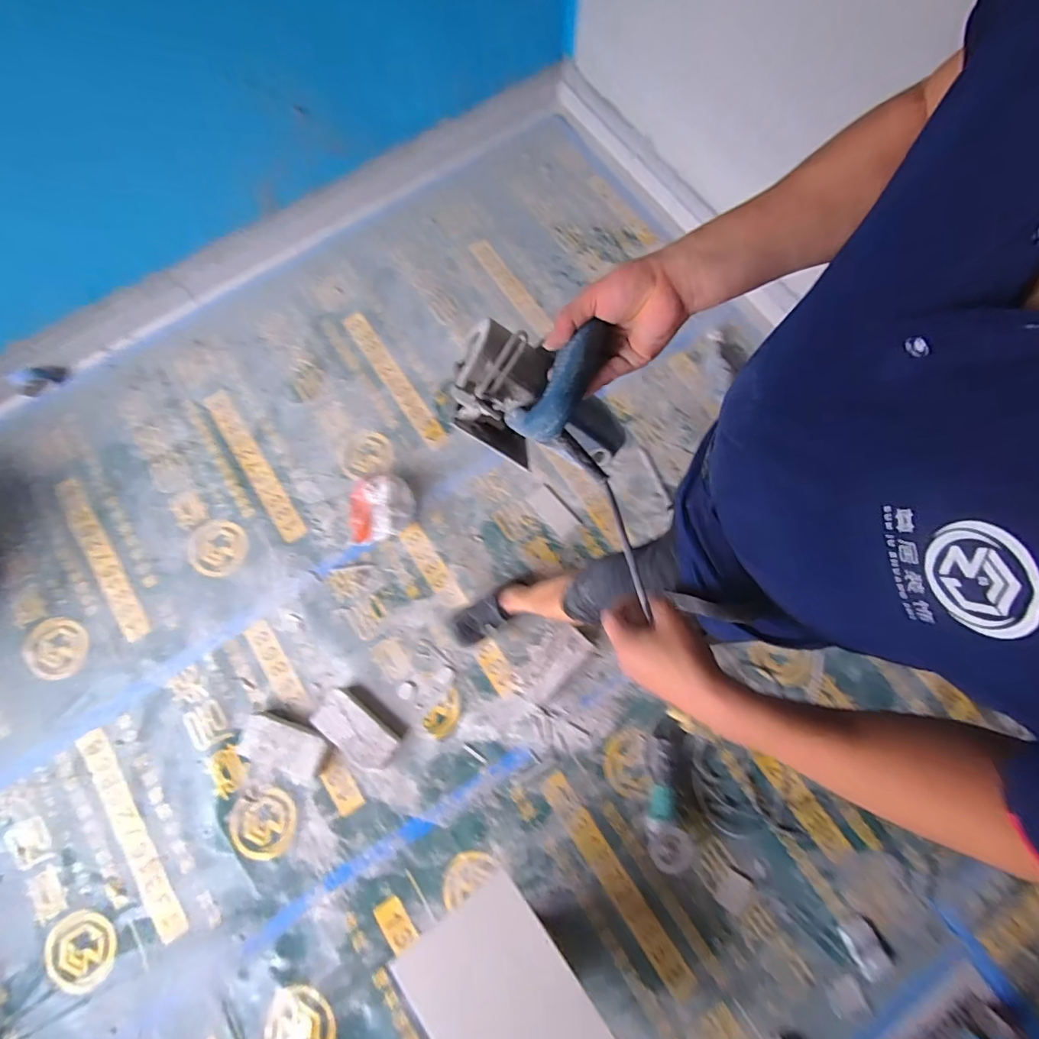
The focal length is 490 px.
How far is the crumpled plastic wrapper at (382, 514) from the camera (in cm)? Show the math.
Endpoints: (380, 474), (380, 542)
True size ~ 19.2 cm
Size in pixels = 542 - 474 = 68 px
Depth = focal length * true size / size in pixels = 490 * 19.2 / 68 = 138.4 cm
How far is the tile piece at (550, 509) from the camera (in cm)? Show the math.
Endpoints: (534, 490), (573, 534)
True size ~ 17.3 cm
Size in pixels = sqrt((573 - 534)**2 + (534 - 490)**2) = 59 px
Depth = focal length * true size / size in pixels = 490 * 17.3 / 59 = 143.7 cm
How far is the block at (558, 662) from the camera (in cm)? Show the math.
Endpoints: (589, 631), (525, 701)
True size ~ 25.1 cm
Size in pixels = sqrt((589 - 525)**2 + (701 - 631)**2) = 95 px
Depth = focal length * true size / size in pixels = 490 * 25.1 / 95 = 129.5 cm
